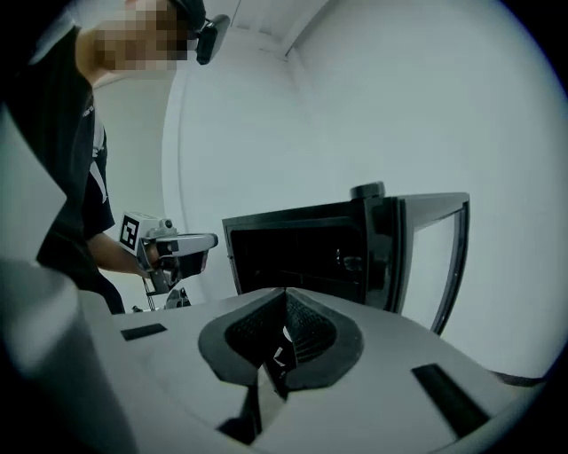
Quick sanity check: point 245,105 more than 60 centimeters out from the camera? Yep.
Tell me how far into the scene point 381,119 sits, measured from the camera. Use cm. It's 54.7 centimeters away.
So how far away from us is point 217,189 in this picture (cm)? That's 77.6 centimeters.
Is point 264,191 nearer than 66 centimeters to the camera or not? Nope.
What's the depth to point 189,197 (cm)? Its depth is about 69.6 centimeters.
